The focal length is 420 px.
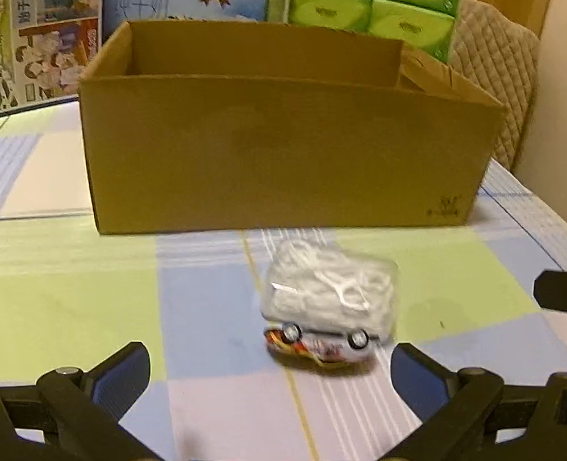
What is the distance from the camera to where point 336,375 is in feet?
0.785

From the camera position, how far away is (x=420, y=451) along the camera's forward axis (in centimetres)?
6.4

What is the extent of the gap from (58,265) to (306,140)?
0.203 metres

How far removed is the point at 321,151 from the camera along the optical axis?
11.98 inches

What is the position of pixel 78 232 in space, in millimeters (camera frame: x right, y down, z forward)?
(-165, 0, 313)

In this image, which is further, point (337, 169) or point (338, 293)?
point (337, 169)

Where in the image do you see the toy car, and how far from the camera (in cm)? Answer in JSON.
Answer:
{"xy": [321, 344], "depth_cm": 22.5}

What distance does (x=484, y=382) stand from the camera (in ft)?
0.287

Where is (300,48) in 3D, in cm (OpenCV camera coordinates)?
(2.1, -20.9, 45.4)

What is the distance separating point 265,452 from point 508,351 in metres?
0.187

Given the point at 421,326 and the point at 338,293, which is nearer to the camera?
the point at 338,293

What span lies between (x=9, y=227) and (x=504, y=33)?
0.950 m

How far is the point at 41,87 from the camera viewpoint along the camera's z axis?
47.8 centimetres

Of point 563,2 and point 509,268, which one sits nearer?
point 509,268

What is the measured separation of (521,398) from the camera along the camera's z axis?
0.268 feet

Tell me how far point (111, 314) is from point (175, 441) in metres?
0.099

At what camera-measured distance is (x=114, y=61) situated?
1.075 ft

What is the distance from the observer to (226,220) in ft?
1.084
